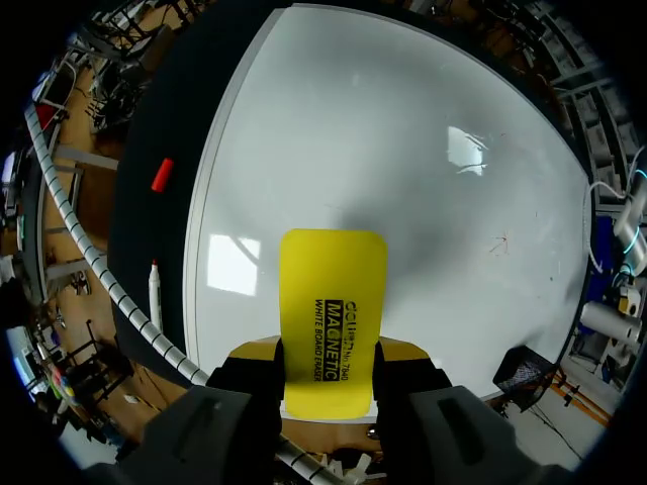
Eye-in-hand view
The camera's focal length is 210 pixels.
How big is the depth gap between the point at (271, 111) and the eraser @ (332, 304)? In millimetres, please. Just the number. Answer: 89
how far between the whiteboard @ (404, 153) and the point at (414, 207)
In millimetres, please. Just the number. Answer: 56
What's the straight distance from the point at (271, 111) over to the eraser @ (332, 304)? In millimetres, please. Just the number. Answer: 193
